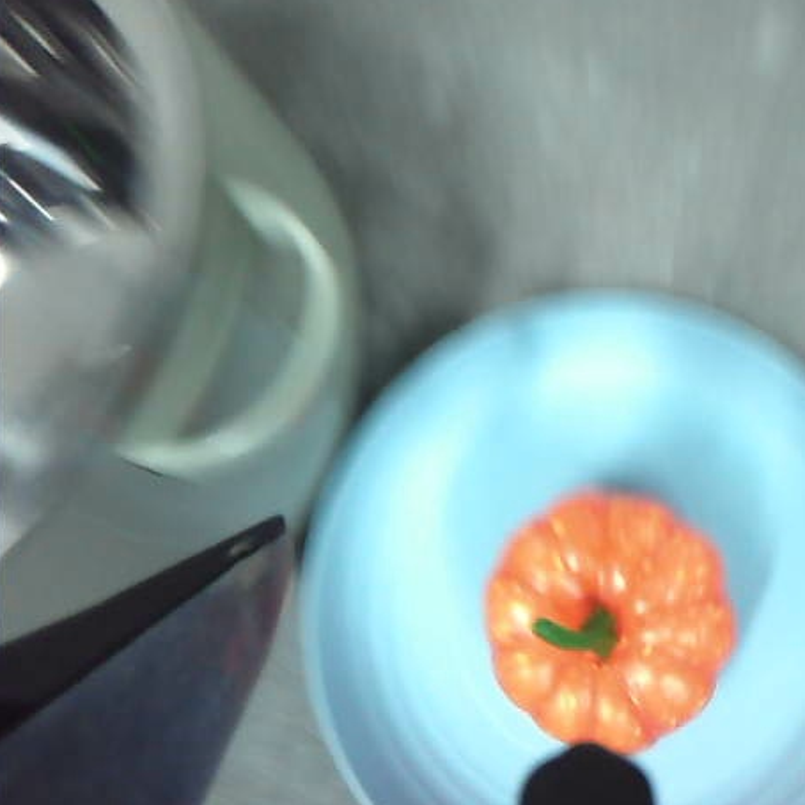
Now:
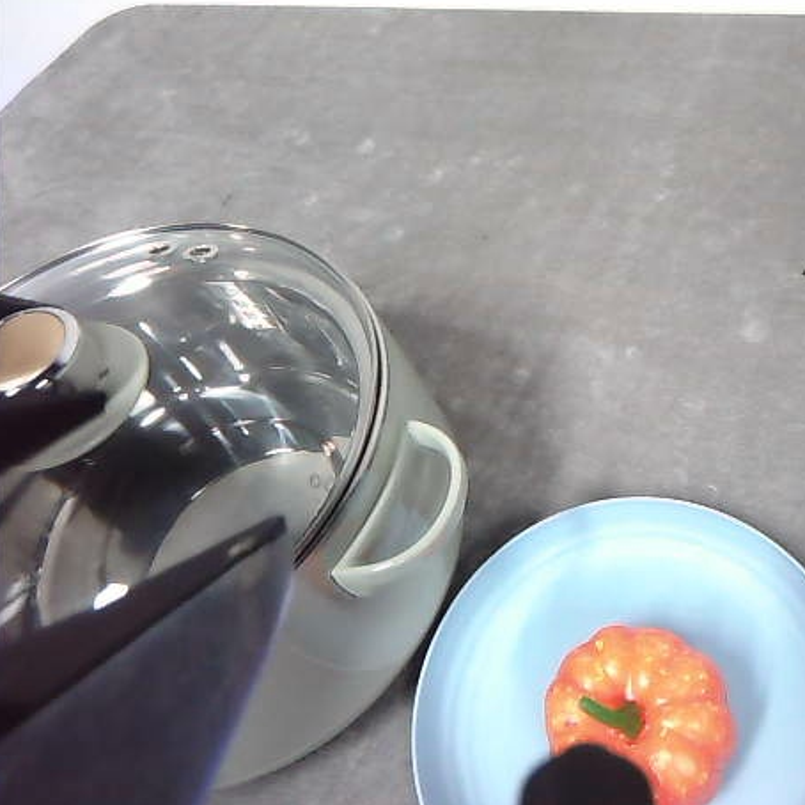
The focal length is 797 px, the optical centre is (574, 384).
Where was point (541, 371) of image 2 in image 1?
[467, 107]
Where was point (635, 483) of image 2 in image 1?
[600, 268]
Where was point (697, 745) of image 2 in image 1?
[692, 665]
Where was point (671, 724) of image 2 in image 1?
[656, 637]
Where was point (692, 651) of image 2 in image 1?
[685, 532]
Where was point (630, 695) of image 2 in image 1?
[600, 596]
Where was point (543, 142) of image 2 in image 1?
out of view
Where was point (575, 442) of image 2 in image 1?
[516, 214]
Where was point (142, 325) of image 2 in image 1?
out of view
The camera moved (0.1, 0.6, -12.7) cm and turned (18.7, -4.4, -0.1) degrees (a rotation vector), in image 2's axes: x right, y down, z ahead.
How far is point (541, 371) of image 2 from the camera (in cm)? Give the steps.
Same point in image 1: (467, 107)
Lens distortion: small
Corrected for the turn = (467, 107) rotated by (-18.7, 4.4, 0.1) degrees = (534, 378)
Shift in x = 534 − 541 = -7 px, too small to triangulate
Depth ≈ 49.9 cm
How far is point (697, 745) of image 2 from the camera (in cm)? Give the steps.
Same point in image 1: (692, 665)
Lens distortion: small
Corrected for the turn = (692, 665) rotated by (-18.7, 4.4, 0.1) degrees = (786, 1018)
Shift in y = 1018 − 745 = 273 px
Pixels from centre = 1018 − 384 = 634 px
Depth = (focal length × move down − pixels from centre × move ahead) ÷ shift = (797 × 0.6 − 634 × (-12.7)) ÷ 273 = (478.2 − (-8051.8)) ÷ 273 = 8530 ÷ 273 = 31.2 cm
